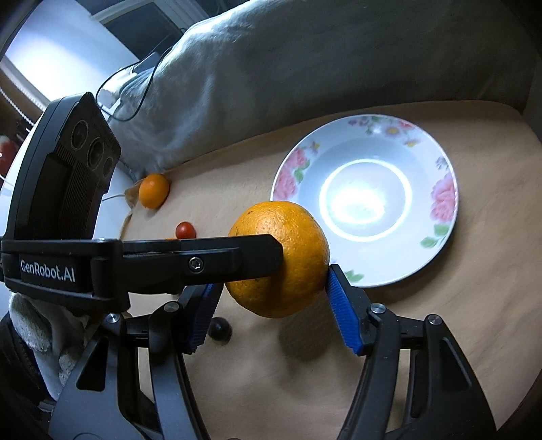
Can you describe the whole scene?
A black robotic gripper reaches in from the left and holds a large orange fruit above a tan surface, next to a white plate decorated with pink flowers and green leaves. Smaller round items, including an orange one, a red one and a dark one, lie on the left side of the surface. Shiny grey material stretches along the back.
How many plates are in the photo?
There is one plate.
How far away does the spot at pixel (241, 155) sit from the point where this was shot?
31.7 cm
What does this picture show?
A black gripper is holding a round orange fruit beside a white plate with a floral rim on a tan surface.
